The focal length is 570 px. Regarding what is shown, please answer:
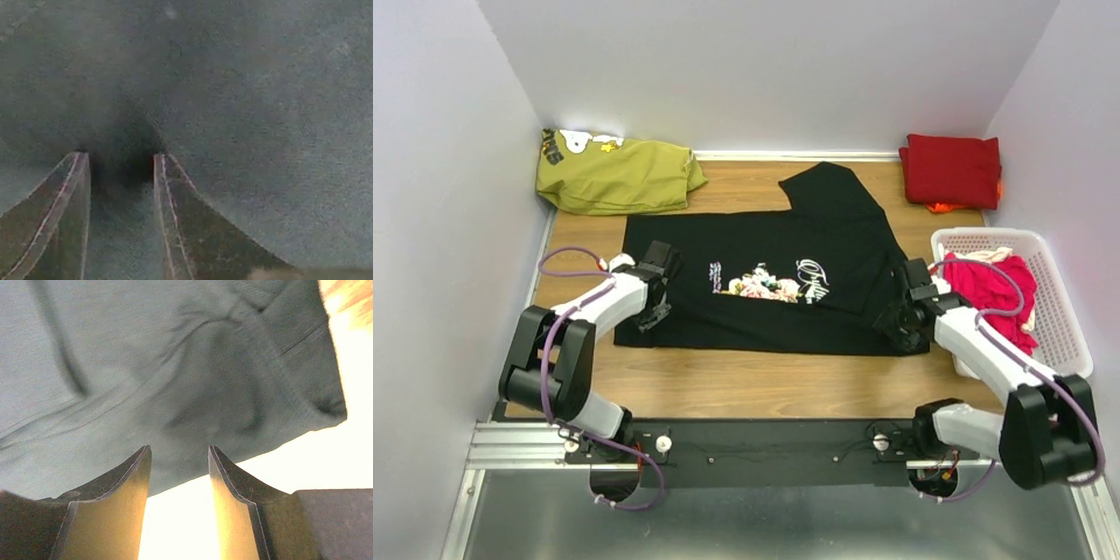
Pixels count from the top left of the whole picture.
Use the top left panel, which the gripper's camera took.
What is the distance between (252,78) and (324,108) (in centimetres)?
2.1

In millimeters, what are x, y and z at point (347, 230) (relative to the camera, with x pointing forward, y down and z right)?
(166, 25, 45)

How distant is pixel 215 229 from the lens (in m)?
0.10

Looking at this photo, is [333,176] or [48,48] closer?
[48,48]

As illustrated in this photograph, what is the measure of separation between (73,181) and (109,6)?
0.04m

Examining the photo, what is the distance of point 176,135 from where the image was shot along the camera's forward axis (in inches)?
5.82

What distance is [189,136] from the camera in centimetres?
14.8

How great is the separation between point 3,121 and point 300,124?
77 mm

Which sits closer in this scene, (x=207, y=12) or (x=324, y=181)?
(x=207, y=12)

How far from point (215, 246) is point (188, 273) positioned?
1.3 cm

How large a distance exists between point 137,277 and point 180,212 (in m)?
0.07

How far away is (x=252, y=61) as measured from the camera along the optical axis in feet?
0.46

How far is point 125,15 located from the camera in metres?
0.13

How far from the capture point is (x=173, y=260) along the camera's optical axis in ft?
0.28

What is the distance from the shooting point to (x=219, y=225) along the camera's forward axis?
0.320 feet

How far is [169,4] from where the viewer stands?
133mm

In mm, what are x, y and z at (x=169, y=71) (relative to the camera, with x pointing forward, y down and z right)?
(140, -17, -4)

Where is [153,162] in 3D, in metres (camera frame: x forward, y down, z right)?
(0.151, 0.006, -0.009)

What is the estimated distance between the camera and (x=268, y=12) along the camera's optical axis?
135mm

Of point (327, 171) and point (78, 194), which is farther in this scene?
point (327, 171)
